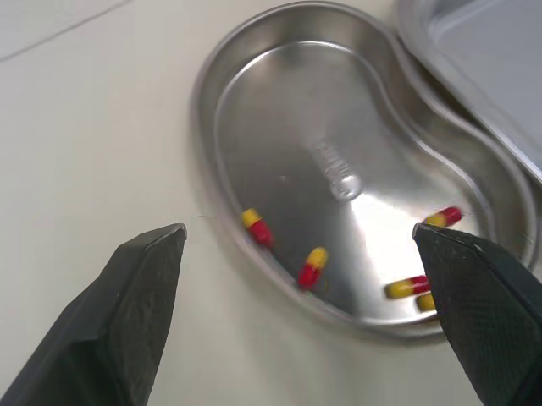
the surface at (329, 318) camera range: 13.7 centimeters
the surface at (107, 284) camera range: 6.3 centimeters
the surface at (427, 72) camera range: 16.5 centimeters
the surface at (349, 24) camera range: 18.8 centimeters
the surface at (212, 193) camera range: 16.3 centimeters
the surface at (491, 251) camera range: 7.1 centimeters
